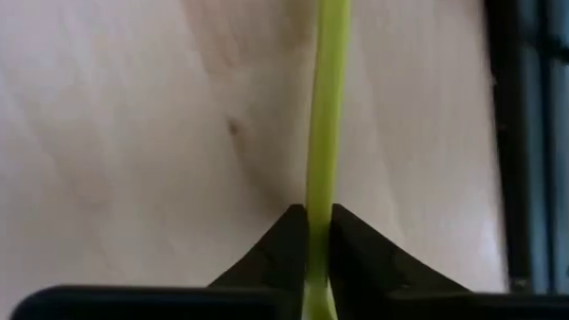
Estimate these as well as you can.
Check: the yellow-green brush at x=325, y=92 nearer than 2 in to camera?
No.
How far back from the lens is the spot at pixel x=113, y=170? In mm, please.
95
